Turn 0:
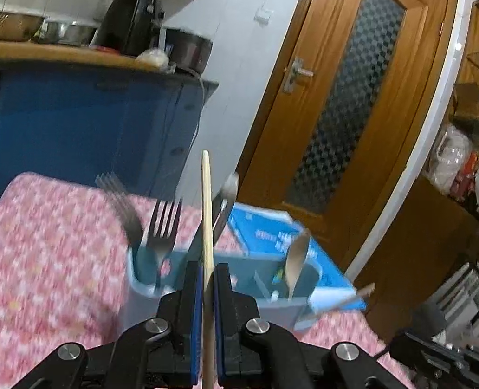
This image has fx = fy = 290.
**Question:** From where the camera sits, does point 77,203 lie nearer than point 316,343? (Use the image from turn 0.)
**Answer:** No

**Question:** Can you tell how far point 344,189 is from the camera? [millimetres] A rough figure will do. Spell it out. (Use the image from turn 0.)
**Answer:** One thousand four hundred ninety-eight millimetres

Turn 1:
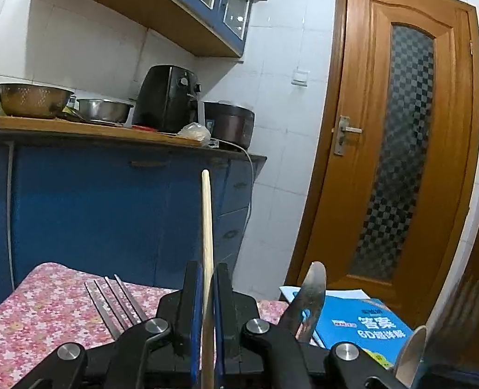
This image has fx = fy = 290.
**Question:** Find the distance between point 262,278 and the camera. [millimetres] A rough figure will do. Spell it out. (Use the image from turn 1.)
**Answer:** One thousand five hundred sixty-four millimetres

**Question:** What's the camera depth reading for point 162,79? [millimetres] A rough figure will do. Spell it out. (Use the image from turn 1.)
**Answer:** One thousand eight millimetres

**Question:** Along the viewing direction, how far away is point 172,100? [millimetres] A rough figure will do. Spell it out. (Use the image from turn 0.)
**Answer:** One thousand one hundred six millimetres

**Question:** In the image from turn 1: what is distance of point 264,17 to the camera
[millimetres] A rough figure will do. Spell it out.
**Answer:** One thousand four hundred thirty-four millimetres

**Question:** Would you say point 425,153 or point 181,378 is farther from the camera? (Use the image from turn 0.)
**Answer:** Point 425,153

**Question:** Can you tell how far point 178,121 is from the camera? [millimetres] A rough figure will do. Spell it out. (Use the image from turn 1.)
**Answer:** One thousand forty-seven millimetres

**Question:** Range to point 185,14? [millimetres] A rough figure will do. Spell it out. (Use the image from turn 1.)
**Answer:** Nine hundred eighty-two millimetres

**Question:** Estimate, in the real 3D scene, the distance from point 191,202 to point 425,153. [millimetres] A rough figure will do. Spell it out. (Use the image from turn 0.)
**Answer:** One thousand four hundred nineteen millimetres

